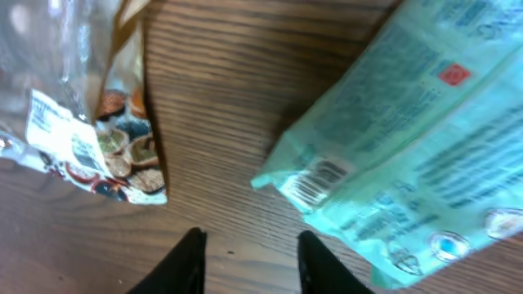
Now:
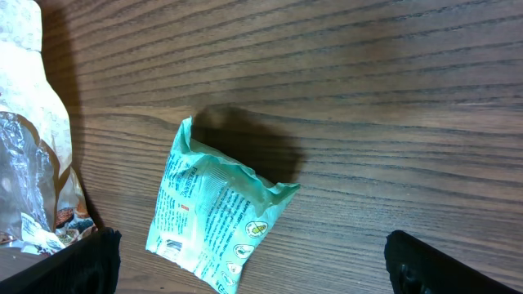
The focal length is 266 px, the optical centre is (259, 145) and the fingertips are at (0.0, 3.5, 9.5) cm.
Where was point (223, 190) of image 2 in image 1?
out of view
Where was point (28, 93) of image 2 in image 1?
out of view
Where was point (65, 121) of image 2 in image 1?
out of view
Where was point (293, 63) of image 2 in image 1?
out of view
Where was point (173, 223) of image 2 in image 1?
[371, 123]
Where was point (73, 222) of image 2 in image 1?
[123, 119]
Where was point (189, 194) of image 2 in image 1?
[511, 29]
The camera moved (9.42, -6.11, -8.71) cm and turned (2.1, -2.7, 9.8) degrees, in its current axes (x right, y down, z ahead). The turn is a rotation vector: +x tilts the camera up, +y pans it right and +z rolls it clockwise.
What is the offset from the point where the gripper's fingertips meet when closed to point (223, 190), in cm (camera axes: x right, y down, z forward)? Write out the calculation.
In image 1: out of view, so can't triangulate
Depth ≈ 13.9 cm
Right of the camera = (x − centre x) × depth ÷ focal length = (223 − 259) × 13.9 ÷ 266 = -1.9 cm
Down from the camera = (y − centre y) × depth ÷ focal length = (190 − 145) × 13.9 ÷ 266 = 2.4 cm
From the fingertips = (right, down, depth) − fingertips = (-1.9, 2.4, 13.9) − (0.0, 3.5, 9.5) = (-1.9, -1.1, 4.4) cm
Between the fingers? no
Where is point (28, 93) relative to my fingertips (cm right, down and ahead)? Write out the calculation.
In image 1: out of view, so can't triangulate
Depth ≈ 16.8 cm
Right of the camera ≈ -14.8 cm
Down from the camera ≈ -3.3 cm
From the fingertips = (right, down, depth) − fingertips = (-14.8, -3.3, 16.8) − (0.0, 3.5, 9.5) = (-14.8, -6.8, 7.3) cm
Between the fingers? no
